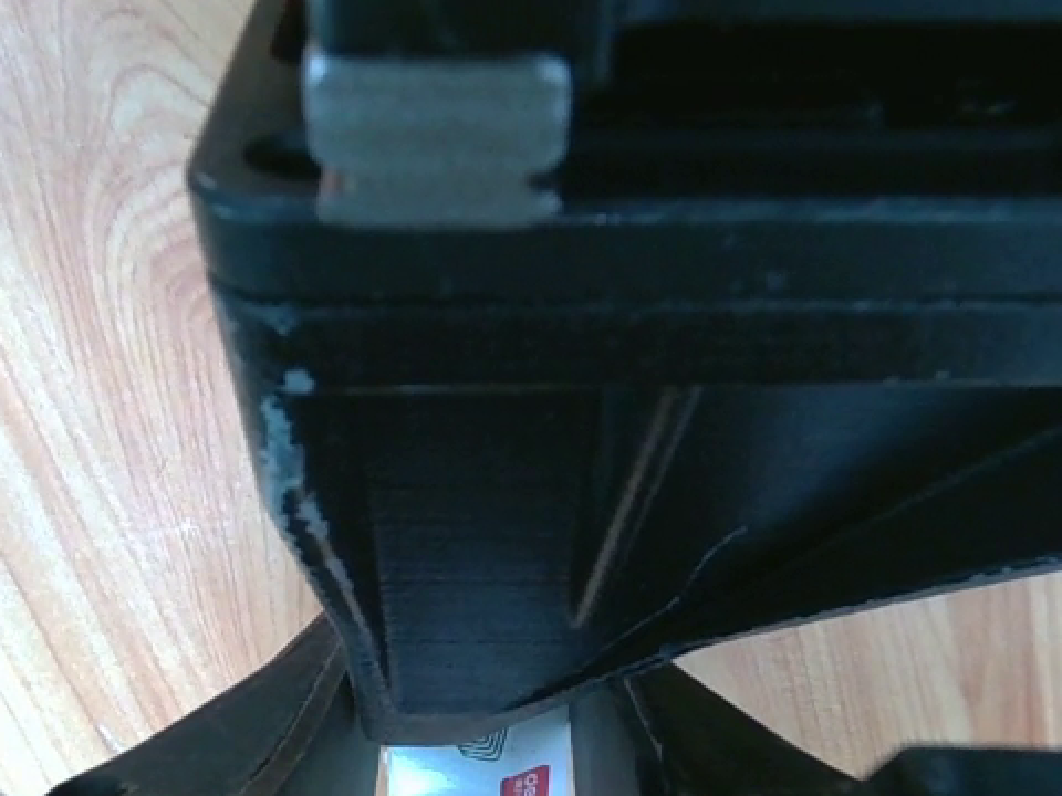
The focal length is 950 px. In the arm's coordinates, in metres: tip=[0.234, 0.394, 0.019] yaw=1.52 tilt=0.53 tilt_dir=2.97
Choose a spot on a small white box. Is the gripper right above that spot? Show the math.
Small white box: pixel (479, 794)
Going straight down, the gripper lands at: (434, 611)
Error right in the picture ~ 0.005 m
Error up in the picture ~ -0.027 m
Picture right, in the arm's axes = (cos(yaw), sin(yaw)) = (cos(1.52), sin(1.52)) = (0.051, 0.999)
Picture up, in the arm's axes = (-sin(yaw), cos(yaw)) = (-0.999, 0.051)
Move = error right * picture right + error up * picture up = 0.005 * (0.051, 0.999) + (-0.027) * (-0.999, 0.051) = (0.027, 0.004) m
New position = tip + move = (0.234, 0.394) + (0.027, 0.004) = (0.261, 0.398) m
Length of the move = sqrt(0.027**2 + 0.004**2) = 0.027 m
Lined up (within 0.02 m)? 0.027 >= 0.02, so no
